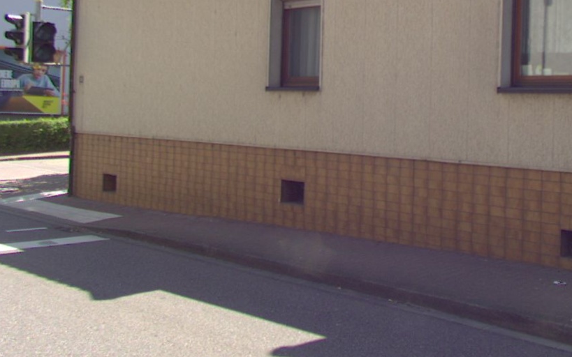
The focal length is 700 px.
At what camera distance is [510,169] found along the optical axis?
22.3 feet

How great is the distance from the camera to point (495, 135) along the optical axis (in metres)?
6.92

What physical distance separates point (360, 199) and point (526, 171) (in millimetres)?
2226

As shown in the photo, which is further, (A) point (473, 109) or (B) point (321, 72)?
(B) point (321, 72)

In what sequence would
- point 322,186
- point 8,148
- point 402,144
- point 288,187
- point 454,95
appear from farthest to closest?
point 8,148 → point 288,187 → point 322,186 → point 402,144 → point 454,95

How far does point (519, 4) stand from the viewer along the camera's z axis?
6834mm

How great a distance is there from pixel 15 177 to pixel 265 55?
35.4ft

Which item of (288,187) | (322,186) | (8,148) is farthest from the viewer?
(8,148)

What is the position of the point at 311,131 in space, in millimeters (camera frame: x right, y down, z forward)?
(333, -588, 8908)

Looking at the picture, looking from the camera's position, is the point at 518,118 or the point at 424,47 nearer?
the point at 518,118

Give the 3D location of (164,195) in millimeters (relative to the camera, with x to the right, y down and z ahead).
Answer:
(-1887, 244, 11524)

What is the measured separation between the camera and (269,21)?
9.46m

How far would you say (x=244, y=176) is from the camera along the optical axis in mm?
9952

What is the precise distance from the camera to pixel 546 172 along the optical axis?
6515 mm

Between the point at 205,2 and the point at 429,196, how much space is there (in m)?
4.85

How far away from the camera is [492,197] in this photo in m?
7.00

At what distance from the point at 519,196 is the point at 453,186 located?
770 millimetres

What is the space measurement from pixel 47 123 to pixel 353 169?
67.0ft

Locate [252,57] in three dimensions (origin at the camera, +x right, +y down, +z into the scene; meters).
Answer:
(-0.46, -1.64, 9.73)

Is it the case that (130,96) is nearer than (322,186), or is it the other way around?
(322,186)

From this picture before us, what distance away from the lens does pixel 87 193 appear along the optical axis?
13.4m

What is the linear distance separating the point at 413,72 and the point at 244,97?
2.97 m

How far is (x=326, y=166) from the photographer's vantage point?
8.79m
